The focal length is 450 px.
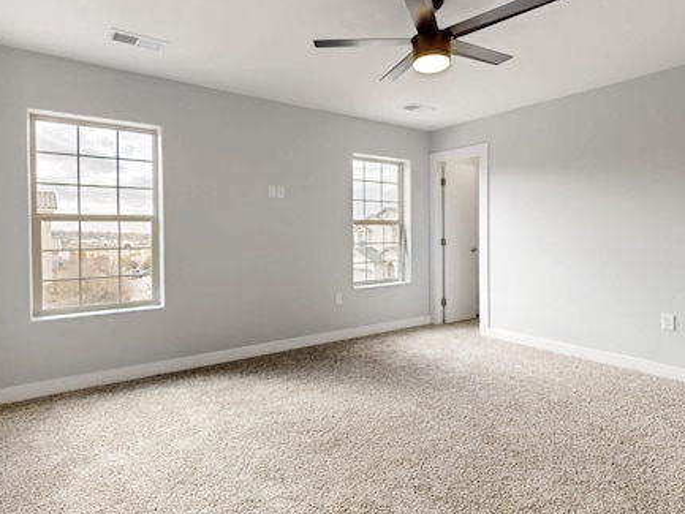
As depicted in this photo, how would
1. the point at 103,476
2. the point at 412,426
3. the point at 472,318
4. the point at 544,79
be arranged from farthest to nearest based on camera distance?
the point at 472,318 > the point at 544,79 > the point at 412,426 > the point at 103,476

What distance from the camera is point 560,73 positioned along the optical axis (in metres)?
3.71

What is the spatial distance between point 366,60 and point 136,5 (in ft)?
5.29

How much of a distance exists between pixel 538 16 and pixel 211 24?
2.02 meters

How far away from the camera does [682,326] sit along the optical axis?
3.76m

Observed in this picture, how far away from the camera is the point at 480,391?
346 centimetres

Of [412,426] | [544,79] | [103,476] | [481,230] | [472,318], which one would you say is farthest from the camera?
[472,318]

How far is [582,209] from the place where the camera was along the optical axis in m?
4.31

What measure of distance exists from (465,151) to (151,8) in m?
3.82

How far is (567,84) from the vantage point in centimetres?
400

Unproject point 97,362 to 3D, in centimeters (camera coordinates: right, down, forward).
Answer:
(-193, 83, 344)

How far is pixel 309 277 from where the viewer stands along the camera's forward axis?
4.71 meters

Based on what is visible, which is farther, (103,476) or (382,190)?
(382,190)

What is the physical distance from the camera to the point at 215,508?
6.49ft

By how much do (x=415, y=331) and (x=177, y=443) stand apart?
342cm

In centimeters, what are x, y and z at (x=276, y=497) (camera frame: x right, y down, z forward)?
(-31, 108, 207)

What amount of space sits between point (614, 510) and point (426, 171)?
4305 mm

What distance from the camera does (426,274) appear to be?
583cm

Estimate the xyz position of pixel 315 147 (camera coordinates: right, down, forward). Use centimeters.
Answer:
(-30, -118, 470)

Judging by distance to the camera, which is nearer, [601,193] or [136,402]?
[136,402]

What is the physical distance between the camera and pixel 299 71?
354 cm

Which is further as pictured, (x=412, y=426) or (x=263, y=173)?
(x=263, y=173)

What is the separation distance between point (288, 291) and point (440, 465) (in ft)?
8.28
